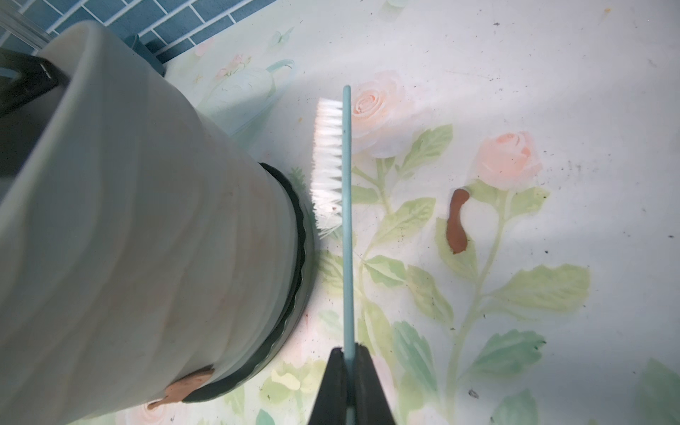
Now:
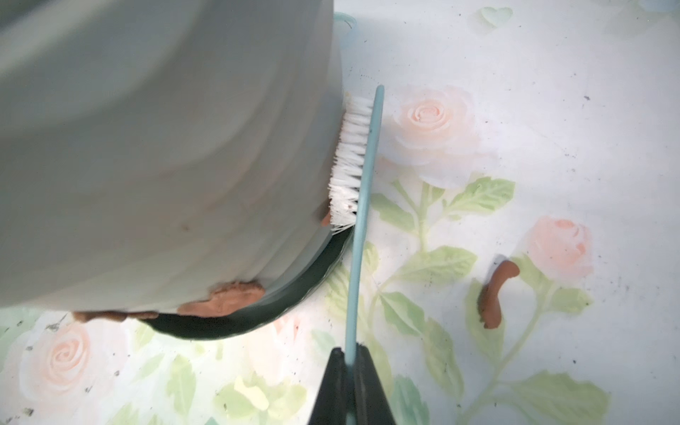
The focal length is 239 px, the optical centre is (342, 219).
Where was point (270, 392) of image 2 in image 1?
[299, 373]
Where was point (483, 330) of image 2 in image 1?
[455, 257]
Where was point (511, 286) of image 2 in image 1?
[471, 210]
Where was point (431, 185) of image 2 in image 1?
[383, 158]
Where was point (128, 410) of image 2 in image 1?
out of view
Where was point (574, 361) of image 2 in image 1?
[546, 252]
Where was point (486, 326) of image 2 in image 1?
[454, 252]
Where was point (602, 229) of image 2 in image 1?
[541, 127]
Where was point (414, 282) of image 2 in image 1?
[388, 241]
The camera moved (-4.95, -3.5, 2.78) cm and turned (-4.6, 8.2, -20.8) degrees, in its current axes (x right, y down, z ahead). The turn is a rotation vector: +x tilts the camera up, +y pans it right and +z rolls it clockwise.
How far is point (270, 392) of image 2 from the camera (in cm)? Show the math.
Same point in image 1: (299, 373)
Lens distortion: small, but non-square pixels can throw off triangulation
Estimated depth ≈ 16.6 cm
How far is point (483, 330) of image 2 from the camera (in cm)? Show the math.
Same point in image 1: (455, 257)
Lens distortion: small, but non-square pixels can throw off triangulation
Estimated depth ≈ 16.5 cm
